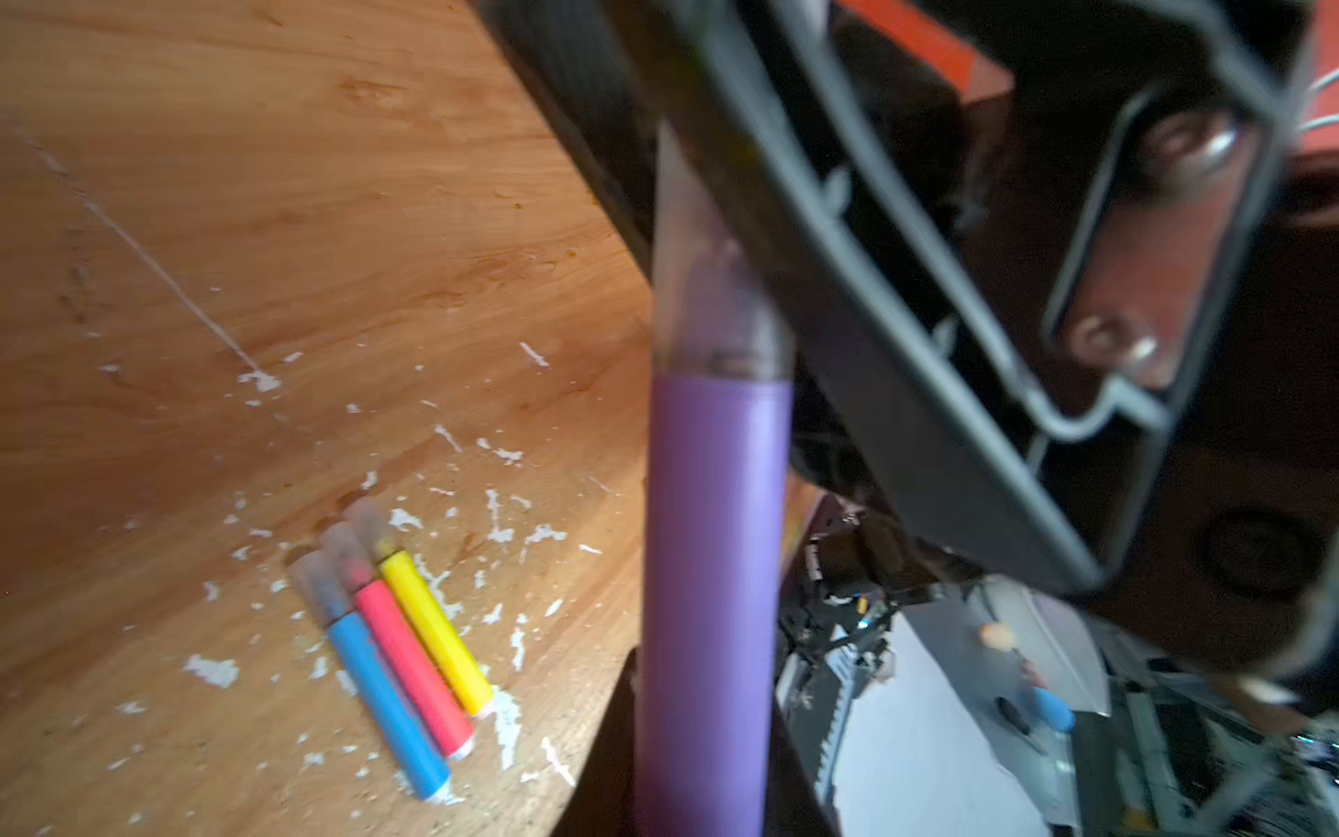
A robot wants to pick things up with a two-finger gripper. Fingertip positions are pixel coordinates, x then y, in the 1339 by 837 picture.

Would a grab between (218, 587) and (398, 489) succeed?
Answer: No

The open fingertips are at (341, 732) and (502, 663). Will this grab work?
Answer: Yes

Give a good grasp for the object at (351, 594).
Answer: [[321, 688], [453, 594]]

